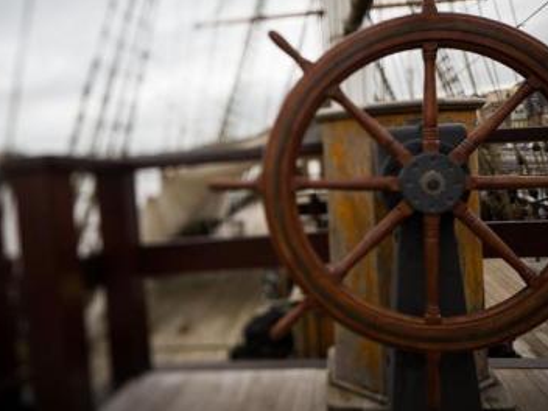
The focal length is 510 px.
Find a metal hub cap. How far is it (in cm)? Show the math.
Pixel: (432, 182)
Opposite edges: (402, 182), (463, 182)
Apparent size = 463 − 402 = 61 px
Real size ≈ 16.3 cm
Distance from the camera = focal length × real size / apparent size = 510 × 16.3 / 61 = 136.3 cm
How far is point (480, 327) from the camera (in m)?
1.328
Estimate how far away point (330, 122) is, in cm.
185.1
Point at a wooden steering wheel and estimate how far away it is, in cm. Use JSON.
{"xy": [444, 182], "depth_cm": 136.0}
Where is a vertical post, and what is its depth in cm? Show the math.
Pixel: (123, 276)
Opposite edges: (114, 172), (131, 377)
Apparent size = √((131 − 114)² + (377 − 172)²) = 206 px
Real size ≈ 96.9 cm
Distance from the camera = focal length × real size / apparent size = 510 × 96.9 / 206 = 239.9 cm
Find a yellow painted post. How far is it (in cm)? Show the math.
Pixel: (365, 215)
Opposite edges: (368, 396), (389, 103)
Apparent size = √((389 − 368)² + (396 − 103)²) = 294 px
Real size ≈ 105.5 cm
Distance from the camera = focal length × real size / apparent size = 510 × 105.5 / 294 = 183.0 cm
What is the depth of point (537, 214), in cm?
147.8
